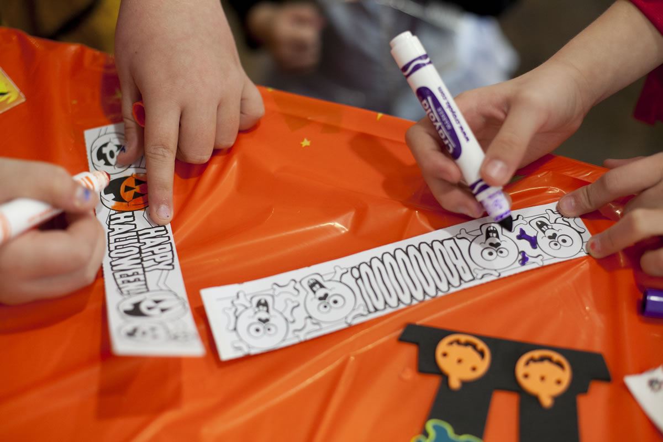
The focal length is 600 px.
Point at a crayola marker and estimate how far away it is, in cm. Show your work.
Location: (447, 122)
Opposite edges: (400, 34), (509, 229)
Span in the image = sqrt((509 - 400)**2 + (229 - 34)**2) = 223 px
Real span ~ 12.1 cm
Depth = focal length * real span / span in the image = 600 * 12.1 / 223 = 32.6 cm
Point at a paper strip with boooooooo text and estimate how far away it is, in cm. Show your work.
Location: (387, 279)
Opposite edges: (211, 327), (583, 224)
Span in the image = sqrt((583 - 211)**2 + (327 - 224)**2) = 386 px
Real span ~ 21.2 cm
Depth = focal length * real span / span in the image = 600 * 21.2 / 386 = 33.0 cm
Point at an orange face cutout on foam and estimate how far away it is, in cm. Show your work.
Location: (543, 375)
Opposite edges: (521, 356), (563, 392)
Span in the image = sqrt((563 - 521)**2 + (392 - 356)**2) = 55 px
Real span ~ 2.8 cm
Depth = focal length * real span / span in the image = 600 * 2.8 / 55 = 30.5 cm
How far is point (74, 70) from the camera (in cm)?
43.4
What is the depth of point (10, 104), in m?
0.406
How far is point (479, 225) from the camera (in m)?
0.354
